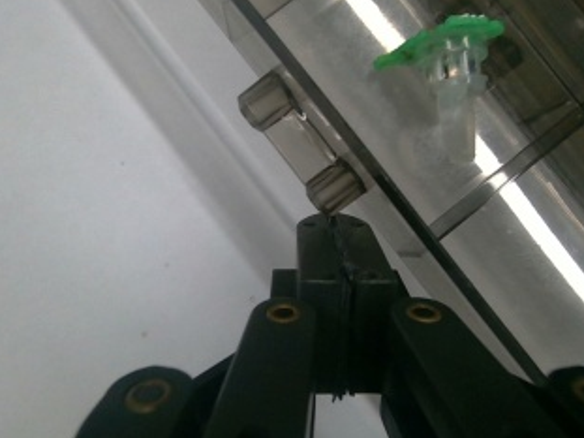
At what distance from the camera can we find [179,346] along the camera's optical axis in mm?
128

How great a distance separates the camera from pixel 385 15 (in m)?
0.15

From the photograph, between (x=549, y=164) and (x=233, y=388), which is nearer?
(x=233, y=388)

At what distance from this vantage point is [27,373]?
12.4 cm

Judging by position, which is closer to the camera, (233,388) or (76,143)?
(233,388)

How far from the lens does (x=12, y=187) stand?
130 mm

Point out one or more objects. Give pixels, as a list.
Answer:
- green cap (442, 36)

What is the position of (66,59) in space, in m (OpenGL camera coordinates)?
(-0.075, 0.053, -0.136)

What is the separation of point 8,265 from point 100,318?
3.3cm

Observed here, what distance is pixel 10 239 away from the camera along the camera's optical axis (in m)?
0.13

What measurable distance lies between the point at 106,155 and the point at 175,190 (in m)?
0.03

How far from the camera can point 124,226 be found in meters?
0.13

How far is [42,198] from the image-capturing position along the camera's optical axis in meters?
0.13

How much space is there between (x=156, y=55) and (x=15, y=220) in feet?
0.23

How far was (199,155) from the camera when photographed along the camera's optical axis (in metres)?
0.14

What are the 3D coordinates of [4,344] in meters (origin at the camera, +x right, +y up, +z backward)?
(-0.087, -0.038, -0.124)

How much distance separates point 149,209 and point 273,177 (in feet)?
0.14

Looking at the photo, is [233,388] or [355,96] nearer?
[233,388]
